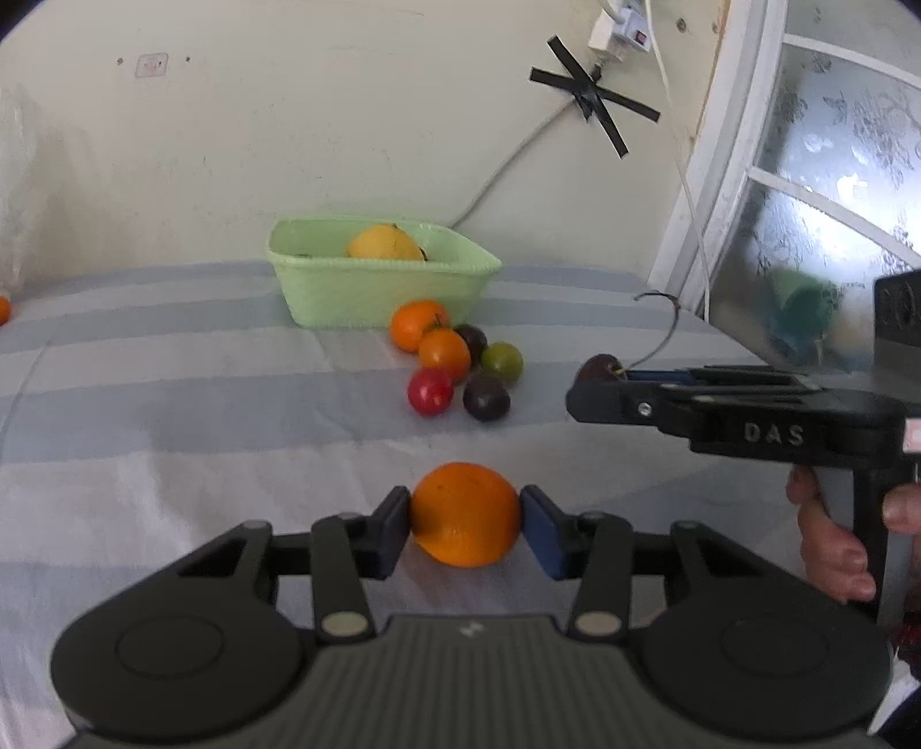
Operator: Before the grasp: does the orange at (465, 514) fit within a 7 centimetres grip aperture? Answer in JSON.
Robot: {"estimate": true}
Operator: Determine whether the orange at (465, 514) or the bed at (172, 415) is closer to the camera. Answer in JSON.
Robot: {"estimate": "orange"}
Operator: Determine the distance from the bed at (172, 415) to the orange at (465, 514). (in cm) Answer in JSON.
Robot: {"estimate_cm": 15.5}
